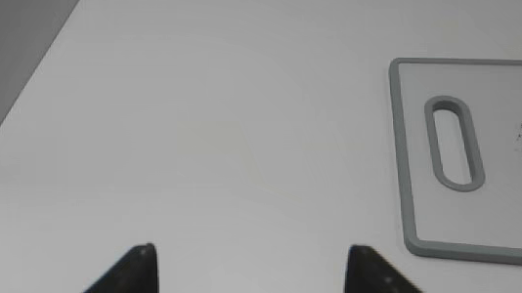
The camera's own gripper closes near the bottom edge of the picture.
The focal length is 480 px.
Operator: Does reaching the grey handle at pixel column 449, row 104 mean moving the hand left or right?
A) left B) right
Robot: B
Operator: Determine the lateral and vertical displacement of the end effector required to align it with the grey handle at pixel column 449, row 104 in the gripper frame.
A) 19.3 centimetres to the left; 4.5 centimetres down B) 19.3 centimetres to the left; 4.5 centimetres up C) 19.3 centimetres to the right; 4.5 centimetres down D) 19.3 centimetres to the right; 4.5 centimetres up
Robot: C
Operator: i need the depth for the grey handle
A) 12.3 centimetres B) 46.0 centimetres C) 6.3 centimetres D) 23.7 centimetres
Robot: B
